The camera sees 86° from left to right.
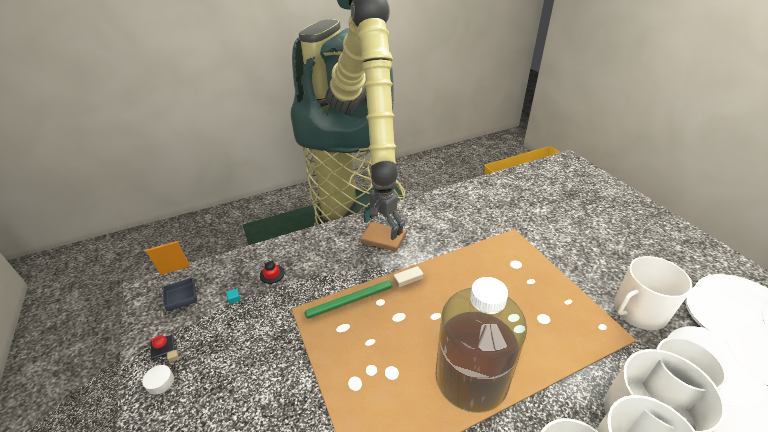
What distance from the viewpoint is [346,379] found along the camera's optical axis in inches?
41.81

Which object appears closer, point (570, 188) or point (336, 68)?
point (336, 68)

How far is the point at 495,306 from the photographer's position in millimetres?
820

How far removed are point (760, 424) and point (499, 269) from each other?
0.697 meters

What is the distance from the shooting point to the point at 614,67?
98.04 inches

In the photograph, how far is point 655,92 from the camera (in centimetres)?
230.7

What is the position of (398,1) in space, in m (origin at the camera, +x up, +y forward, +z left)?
(1.359, 2.621, -0.092)

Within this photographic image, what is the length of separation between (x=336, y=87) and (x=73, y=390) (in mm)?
1775

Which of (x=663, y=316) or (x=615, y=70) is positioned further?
(x=615, y=70)

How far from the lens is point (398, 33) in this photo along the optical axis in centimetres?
274.2

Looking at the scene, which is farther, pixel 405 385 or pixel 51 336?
pixel 51 336

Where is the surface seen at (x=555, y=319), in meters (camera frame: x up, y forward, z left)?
(-0.298, 1.191, -0.494)

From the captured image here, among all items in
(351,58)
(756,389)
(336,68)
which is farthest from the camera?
(336,68)

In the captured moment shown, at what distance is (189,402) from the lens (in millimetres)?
1032

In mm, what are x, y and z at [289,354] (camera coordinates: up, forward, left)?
(-379, 1131, 258)

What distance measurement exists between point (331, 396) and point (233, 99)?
206.3 centimetres

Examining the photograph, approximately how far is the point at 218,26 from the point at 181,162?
2.846 feet

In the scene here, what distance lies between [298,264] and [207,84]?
5.176ft

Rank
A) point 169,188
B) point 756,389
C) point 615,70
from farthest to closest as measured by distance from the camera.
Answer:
point 169,188 → point 615,70 → point 756,389

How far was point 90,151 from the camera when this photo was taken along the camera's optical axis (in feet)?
7.764

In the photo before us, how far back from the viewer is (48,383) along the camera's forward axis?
6.168 feet

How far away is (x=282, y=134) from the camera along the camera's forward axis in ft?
9.197

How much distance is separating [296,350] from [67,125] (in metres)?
2.037
